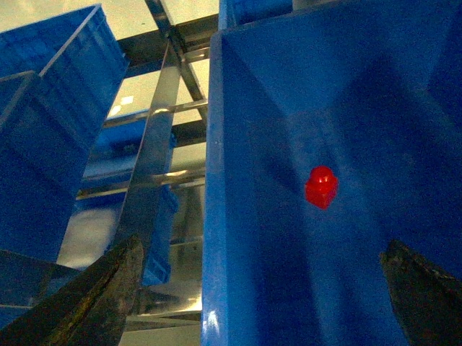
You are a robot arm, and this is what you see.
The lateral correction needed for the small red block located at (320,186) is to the right.
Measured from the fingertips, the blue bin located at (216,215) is 12.7 centimeters away.
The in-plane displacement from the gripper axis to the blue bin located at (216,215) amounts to 2.6 centimeters left and 6.8 centimeters down.
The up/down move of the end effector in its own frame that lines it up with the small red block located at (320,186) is 12.1 centimeters down.
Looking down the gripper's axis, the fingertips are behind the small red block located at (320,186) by 23.7 centimeters.
